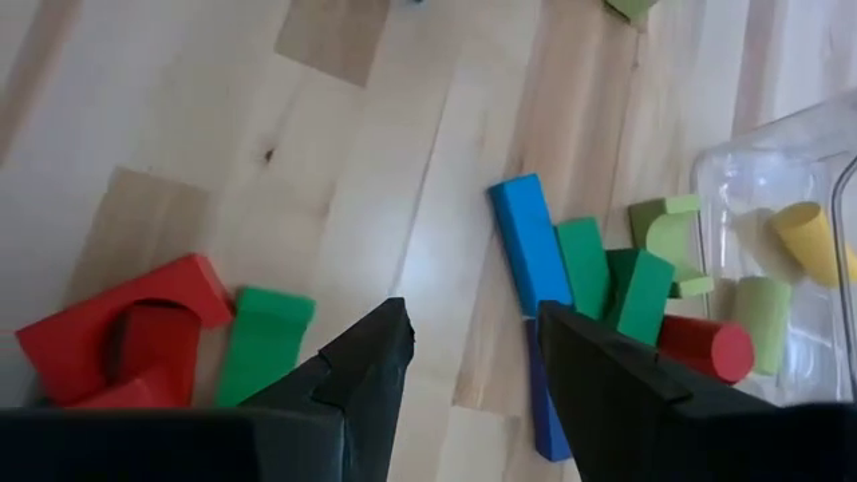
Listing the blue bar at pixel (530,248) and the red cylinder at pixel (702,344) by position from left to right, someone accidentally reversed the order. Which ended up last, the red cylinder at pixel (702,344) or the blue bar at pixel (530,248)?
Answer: the blue bar
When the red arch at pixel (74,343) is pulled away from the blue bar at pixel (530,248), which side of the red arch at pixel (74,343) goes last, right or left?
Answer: right
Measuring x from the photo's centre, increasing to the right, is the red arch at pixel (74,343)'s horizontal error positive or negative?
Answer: negative
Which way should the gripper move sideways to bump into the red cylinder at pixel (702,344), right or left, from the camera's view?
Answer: right
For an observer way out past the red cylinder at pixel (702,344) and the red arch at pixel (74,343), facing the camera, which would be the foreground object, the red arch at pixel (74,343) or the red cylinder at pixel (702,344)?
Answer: the red cylinder
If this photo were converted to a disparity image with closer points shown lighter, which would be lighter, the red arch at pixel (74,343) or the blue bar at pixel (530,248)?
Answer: the red arch
